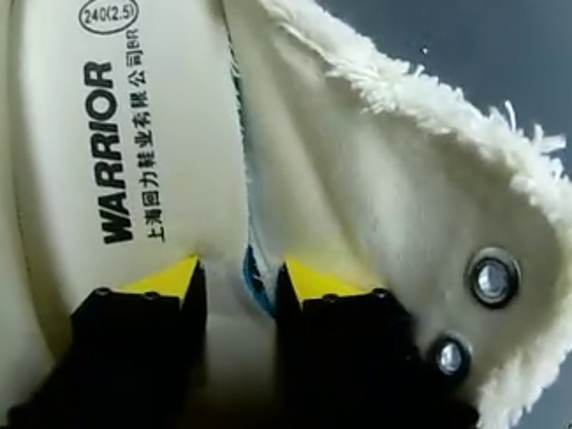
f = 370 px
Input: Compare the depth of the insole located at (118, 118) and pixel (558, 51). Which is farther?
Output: Pixel (558, 51)
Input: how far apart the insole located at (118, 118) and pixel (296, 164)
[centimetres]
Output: 4.6 centimetres
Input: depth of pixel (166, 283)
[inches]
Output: 3.5 inches
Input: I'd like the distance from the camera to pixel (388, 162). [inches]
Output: 2.8 inches
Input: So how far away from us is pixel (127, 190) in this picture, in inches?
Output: 3.5 inches
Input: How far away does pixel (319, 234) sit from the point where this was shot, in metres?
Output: 0.095 metres
